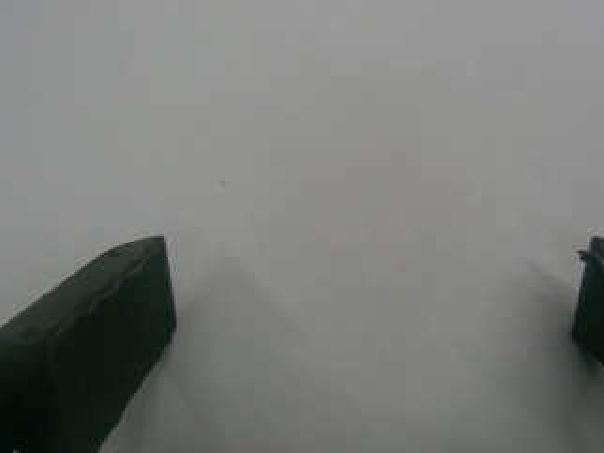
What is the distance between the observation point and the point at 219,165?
4.80 inches

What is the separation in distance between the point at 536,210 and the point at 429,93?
4.9 centimetres

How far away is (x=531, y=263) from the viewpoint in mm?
102

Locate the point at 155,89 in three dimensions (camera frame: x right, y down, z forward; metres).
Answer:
(-0.047, -0.044, 0.136)

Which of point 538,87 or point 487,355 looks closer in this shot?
point 487,355

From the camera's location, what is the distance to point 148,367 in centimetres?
7.9

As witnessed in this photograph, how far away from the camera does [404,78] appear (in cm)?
13.1

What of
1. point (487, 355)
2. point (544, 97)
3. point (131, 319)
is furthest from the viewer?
point (544, 97)

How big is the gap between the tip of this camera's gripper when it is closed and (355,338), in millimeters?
25

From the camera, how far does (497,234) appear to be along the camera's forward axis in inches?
4.15

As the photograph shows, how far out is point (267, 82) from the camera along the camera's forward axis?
0.441 ft

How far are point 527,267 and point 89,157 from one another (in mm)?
127

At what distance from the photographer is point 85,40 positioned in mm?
149

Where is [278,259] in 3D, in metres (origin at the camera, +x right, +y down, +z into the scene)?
(-0.006, 0.009, 0.108)

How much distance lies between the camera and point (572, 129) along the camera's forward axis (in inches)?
4.62

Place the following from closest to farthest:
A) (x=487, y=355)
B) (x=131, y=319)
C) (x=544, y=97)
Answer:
(x=131, y=319) < (x=487, y=355) < (x=544, y=97)

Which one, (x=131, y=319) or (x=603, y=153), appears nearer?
(x=131, y=319)

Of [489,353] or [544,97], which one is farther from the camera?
[544,97]

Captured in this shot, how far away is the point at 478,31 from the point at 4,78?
0.160 meters

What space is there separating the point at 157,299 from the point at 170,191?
47 mm

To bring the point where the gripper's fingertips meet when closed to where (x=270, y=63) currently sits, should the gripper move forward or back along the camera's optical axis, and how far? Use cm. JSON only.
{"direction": "forward", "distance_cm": 2.7}

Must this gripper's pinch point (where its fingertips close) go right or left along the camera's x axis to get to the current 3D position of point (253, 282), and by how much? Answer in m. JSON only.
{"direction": "left", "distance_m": 0.031}

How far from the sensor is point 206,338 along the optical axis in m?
0.102

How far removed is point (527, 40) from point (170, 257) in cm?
13.6

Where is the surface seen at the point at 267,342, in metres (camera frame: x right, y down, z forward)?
(-0.008, 0.028, 0.100)

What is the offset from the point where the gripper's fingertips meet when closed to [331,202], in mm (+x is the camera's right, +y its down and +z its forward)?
(-10, -13, 2)

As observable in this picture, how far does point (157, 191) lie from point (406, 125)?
7.6cm
